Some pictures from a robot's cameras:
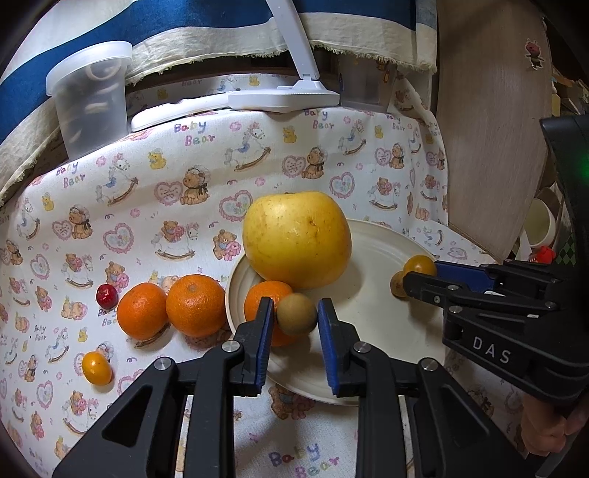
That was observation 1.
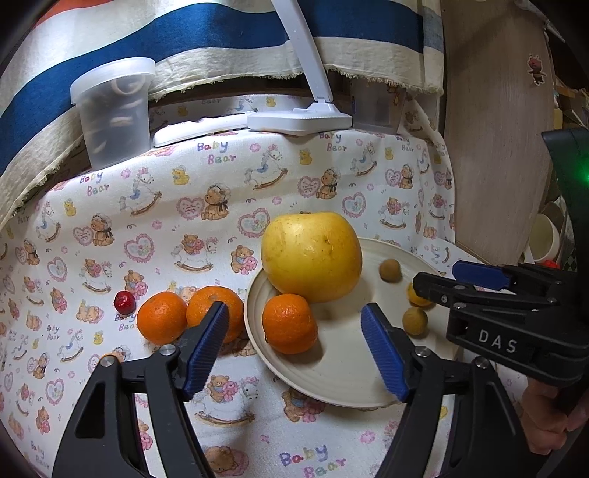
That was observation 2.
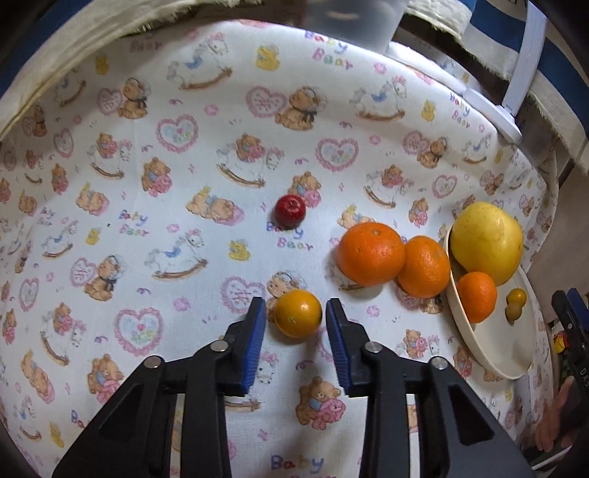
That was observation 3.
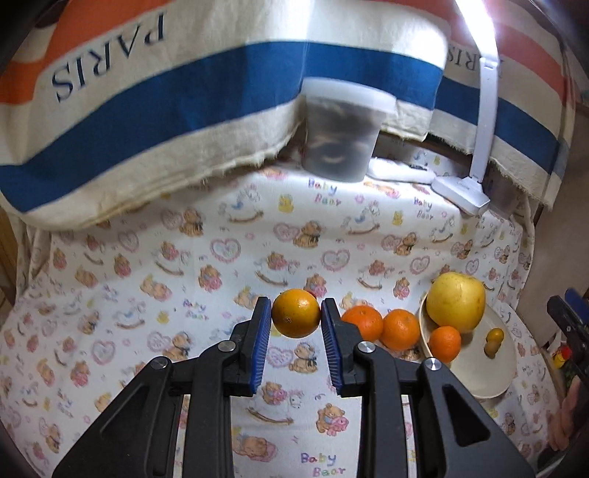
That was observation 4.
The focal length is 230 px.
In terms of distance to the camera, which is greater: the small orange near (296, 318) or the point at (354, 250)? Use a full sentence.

Comparing how far the small orange near (296, 318) and the point at (354, 250) are from the camera, the farther is the point at (354, 250).

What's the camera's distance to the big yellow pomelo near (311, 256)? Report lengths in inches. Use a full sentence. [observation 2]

The big yellow pomelo near (311, 256) lies at roughly 6.3 inches from the camera.

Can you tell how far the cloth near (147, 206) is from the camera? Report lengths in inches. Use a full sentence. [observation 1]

Looking through the camera, the cloth near (147, 206) is about 7.2 inches away.

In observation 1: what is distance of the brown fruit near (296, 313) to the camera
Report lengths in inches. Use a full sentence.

The depth of the brown fruit near (296, 313) is 4.5 inches.

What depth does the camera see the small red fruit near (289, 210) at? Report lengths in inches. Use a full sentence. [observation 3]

Measured from the camera, the small red fruit near (289, 210) is 6.8 inches away.

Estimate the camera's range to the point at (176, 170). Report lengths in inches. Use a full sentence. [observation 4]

Relative to the camera, the point at (176, 170) sits at a depth of 6.6 inches.

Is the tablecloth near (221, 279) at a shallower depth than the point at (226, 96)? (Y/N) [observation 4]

N

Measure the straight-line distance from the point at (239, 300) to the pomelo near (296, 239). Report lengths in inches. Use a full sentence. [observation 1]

The real-world distance between the point at (239, 300) and the pomelo near (296, 239) is approximately 2.7 inches.

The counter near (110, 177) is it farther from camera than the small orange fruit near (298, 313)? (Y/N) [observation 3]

Y

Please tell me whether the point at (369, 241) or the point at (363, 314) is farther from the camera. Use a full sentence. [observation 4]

Of the point at (369, 241) and the point at (363, 314), the one with the larger depth is the point at (369, 241).

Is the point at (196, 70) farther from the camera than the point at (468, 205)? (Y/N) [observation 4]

N

